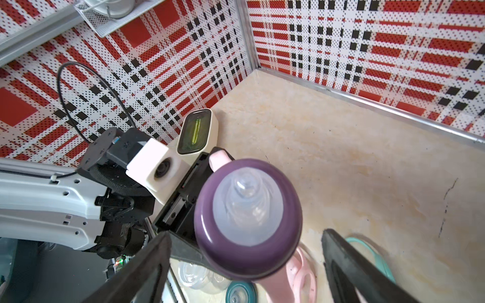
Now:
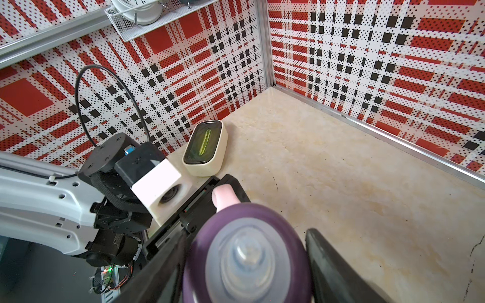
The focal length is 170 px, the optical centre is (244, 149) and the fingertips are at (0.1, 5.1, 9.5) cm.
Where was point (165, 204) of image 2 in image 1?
[161, 179]
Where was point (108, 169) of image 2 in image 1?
[104, 161]
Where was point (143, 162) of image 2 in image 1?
[132, 145]
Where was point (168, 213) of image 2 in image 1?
[167, 189]
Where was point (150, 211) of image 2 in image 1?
[147, 185]
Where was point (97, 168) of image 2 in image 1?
[94, 161]
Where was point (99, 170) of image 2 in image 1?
[96, 163]
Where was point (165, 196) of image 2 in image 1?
[159, 170]
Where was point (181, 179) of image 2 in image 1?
[170, 152]
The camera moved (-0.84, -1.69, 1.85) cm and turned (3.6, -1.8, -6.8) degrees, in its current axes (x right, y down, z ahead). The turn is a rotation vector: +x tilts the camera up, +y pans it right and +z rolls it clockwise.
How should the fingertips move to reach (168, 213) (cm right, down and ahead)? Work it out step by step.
In image 1: (167, 189)
Lens distortion: small, but non-square pixels can throw off triangulation
Estimated depth ≈ 13.8 cm
Right of the camera ≈ -6.2 cm
Down from the camera ≈ 4.9 cm
From the fingertips = (right, down, depth) - fingertips = (-6.2, 4.9, 13.8) - (0.1, 5.1, 9.5) = (-6.3, -0.2, 4.3) cm
Would closing now pinch that exact spot? no
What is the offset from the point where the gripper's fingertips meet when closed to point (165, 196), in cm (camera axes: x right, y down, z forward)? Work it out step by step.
In image 1: (159, 170)
Lens distortion: small, but non-square pixels can throw off triangulation
Estimated depth ≈ 12.5 cm
Right of the camera ≈ -5.8 cm
Down from the camera ≈ 3.2 cm
From the fingertips = (right, down, depth) - fingertips = (-5.8, 3.2, 12.5) - (0.1, 5.1, 9.5) = (-5.9, -1.9, 3.0) cm
Would closing now pinch that exact spot? no
